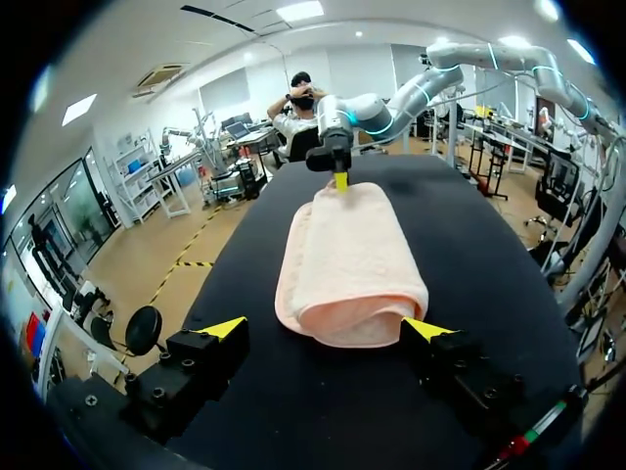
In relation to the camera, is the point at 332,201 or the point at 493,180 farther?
the point at 493,180

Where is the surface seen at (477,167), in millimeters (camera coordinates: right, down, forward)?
(2069, -990, 2037)

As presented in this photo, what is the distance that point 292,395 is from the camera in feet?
0.644

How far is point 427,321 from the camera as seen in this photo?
0.798 feet

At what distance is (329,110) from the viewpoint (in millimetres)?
507

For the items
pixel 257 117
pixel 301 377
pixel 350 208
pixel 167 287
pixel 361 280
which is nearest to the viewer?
pixel 301 377

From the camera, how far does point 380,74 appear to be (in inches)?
119.02

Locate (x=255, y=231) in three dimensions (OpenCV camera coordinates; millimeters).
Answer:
(-156, -26, 475)

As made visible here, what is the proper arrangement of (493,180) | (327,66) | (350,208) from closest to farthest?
(350,208), (493,180), (327,66)

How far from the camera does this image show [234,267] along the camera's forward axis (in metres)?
0.386

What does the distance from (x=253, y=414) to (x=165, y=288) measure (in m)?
1.789

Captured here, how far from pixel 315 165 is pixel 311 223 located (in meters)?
0.182

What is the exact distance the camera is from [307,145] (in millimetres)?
1619

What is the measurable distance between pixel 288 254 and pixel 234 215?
1976mm

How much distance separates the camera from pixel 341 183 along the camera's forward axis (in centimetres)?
47.3

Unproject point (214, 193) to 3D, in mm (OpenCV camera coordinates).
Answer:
(-1388, -641, 2392)

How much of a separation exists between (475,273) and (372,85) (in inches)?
172.90

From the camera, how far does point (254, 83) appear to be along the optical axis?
10.557ft

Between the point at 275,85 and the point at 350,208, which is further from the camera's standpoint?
the point at 275,85

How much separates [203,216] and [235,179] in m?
0.607

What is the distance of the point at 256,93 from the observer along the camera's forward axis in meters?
3.366

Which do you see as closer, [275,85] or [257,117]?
[275,85]

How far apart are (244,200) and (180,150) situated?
5.669ft
